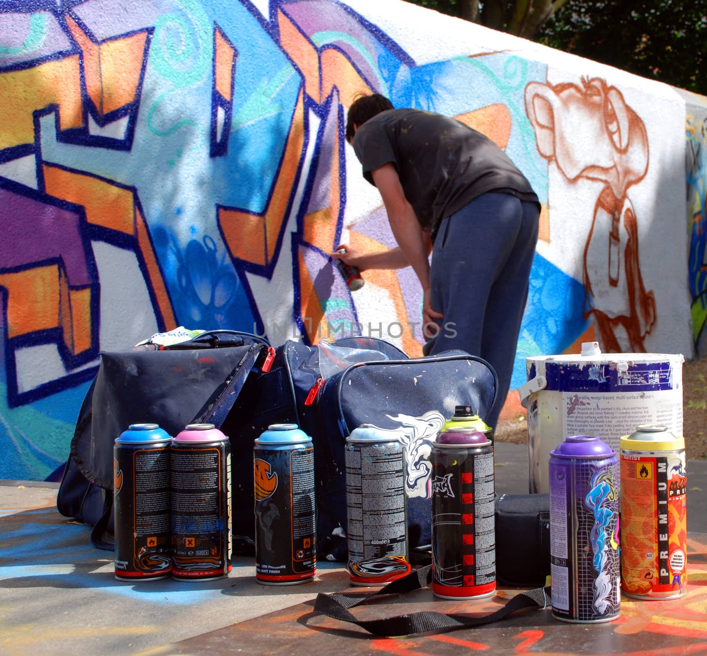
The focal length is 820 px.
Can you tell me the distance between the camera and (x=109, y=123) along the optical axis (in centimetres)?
415

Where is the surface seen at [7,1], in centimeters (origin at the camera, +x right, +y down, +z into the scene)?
(-163, -154, 385)

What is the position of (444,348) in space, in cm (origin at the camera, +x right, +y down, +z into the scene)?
(36, 8, 324)

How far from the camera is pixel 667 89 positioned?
7902mm

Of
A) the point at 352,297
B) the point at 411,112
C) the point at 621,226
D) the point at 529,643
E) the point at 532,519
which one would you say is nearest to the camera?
the point at 529,643

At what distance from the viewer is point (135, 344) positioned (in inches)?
164

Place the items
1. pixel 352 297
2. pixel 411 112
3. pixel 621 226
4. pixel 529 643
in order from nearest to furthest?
pixel 529 643 < pixel 411 112 < pixel 352 297 < pixel 621 226

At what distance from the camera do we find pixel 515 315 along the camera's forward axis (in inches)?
138

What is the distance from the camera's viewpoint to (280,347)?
252 centimetres

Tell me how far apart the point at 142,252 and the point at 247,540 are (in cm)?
223

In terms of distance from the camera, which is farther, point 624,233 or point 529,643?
point 624,233

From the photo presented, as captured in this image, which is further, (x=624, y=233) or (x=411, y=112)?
(x=624, y=233)

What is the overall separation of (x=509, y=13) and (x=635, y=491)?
43.6 feet

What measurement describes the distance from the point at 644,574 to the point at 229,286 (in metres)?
3.08

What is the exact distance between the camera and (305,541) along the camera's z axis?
2.08m

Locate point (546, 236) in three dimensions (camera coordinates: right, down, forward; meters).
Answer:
(1.54, -0.73, 6.49)

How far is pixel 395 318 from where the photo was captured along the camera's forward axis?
5344 millimetres

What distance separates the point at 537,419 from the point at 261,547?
871mm

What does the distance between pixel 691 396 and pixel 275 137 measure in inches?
177

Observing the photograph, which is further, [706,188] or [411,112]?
[706,188]

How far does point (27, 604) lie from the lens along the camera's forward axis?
6.48ft

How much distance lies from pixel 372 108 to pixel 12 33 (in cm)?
175

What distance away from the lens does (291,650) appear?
5.43 ft
